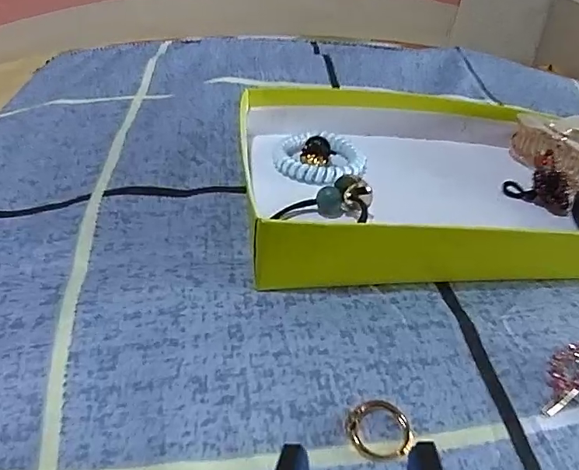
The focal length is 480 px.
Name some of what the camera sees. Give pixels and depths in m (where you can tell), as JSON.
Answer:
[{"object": "gold ring", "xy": [378, 428]}, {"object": "dark bead tie", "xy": [340, 201]}, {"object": "light blue coil tie", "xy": [320, 160]}, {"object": "yellow-green box", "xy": [464, 259], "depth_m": 0.196}]

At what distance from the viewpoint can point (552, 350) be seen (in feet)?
0.58

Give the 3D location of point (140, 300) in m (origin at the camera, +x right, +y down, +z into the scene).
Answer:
(-0.061, 0.024, 0.187)

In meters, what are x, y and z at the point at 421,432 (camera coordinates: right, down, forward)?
(0.044, 0.065, 0.145)

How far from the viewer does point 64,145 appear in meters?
0.30

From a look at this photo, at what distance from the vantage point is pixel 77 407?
14.7 cm

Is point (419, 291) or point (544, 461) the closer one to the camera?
point (544, 461)

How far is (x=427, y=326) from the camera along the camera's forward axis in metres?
0.18

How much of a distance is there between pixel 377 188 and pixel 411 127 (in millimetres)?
84

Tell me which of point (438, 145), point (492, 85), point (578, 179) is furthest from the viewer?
point (492, 85)

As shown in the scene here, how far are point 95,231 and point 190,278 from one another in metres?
0.06

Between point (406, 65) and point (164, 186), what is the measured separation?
299mm

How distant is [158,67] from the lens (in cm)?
41.6

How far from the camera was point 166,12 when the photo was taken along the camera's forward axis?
126.8 centimetres

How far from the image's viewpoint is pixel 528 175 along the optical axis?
300 mm

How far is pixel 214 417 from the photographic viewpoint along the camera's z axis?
0.15m

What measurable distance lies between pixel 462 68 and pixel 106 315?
1.413 ft

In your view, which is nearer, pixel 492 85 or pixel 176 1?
pixel 492 85
